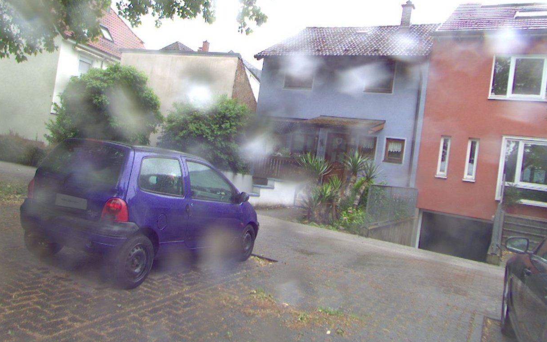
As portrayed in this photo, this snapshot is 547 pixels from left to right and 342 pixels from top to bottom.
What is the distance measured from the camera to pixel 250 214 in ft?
21.7

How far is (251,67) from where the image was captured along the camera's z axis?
5573 cm

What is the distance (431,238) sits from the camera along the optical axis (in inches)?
648

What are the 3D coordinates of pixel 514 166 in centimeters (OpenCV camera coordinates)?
(782, -16, 1501)

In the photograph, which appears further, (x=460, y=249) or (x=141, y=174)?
(x=460, y=249)

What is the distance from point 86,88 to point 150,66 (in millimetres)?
6016

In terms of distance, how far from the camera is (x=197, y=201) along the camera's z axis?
5.34m

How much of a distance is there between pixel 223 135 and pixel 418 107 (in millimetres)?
7440

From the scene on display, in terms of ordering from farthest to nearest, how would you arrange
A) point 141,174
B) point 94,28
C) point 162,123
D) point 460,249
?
point 162,123 → point 460,249 → point 94,28 → point 141,174

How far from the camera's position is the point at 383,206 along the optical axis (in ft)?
39.6

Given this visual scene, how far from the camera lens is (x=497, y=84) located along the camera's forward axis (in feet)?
60.3

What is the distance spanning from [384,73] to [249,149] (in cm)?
694

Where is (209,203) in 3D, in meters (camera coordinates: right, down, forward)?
(-0.81, 0.40, 5.55)

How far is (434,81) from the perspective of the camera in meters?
16.4

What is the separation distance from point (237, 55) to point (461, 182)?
11.2 metres

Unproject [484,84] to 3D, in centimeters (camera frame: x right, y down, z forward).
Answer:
(722, -288, 1563)

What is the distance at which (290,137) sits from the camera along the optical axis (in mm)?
20467

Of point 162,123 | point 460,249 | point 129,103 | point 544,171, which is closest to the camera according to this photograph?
point 544,171

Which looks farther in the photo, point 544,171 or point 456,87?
point 456,87

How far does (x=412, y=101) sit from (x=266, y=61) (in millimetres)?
6523

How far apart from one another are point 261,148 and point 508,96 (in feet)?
31.6

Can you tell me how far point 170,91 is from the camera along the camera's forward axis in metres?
22.2

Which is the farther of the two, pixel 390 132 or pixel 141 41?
pixel 141 41
